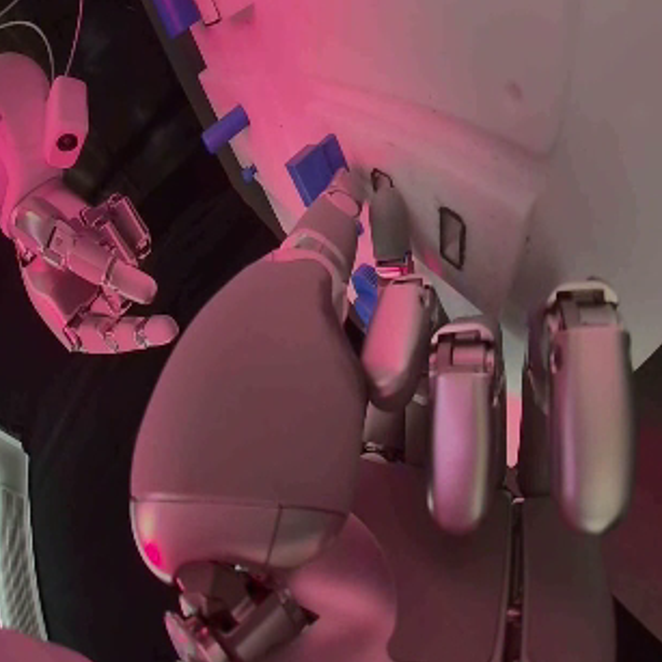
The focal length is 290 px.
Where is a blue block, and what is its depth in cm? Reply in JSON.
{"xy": [313, 169], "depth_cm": 13.0}
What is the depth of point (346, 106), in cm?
11.6
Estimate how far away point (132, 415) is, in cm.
80.3
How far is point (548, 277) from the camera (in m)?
0.081
